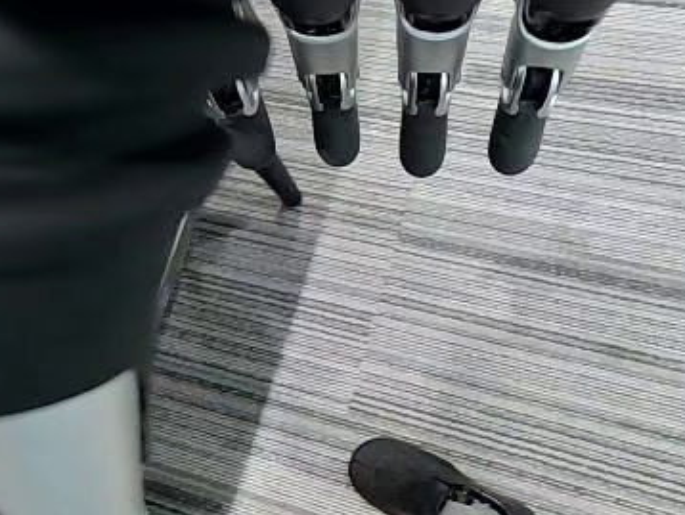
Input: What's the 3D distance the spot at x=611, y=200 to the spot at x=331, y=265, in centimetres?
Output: 29.5 centimetres
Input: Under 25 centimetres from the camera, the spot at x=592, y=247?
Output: no
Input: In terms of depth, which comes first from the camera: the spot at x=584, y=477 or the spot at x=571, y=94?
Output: the spot at x=584, y=477
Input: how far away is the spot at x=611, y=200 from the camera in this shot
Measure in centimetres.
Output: 60.4 centimetres
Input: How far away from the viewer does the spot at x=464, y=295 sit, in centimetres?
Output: 60.6 centimetres
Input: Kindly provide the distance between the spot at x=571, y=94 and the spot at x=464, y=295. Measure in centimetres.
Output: 24.7 centimetres
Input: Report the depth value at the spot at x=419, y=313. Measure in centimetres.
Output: 61.1 centimetres
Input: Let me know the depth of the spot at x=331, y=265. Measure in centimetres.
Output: 65.2 centimetres
